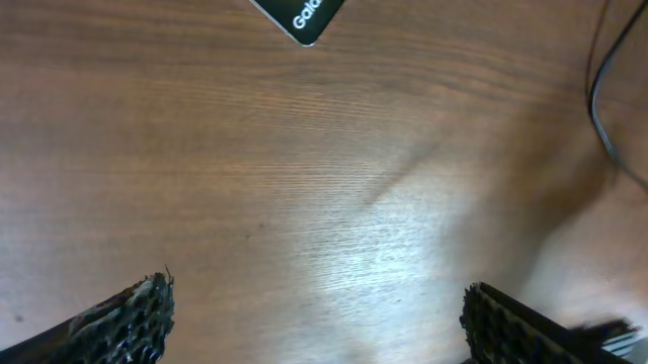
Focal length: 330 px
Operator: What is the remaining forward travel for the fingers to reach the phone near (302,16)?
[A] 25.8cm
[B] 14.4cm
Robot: B
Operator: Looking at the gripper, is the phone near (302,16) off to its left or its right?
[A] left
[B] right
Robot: A
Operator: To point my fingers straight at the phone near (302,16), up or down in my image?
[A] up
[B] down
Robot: A
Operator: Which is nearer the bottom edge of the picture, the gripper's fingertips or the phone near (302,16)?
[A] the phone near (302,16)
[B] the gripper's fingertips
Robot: B
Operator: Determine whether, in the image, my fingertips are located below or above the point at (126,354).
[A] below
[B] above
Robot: B
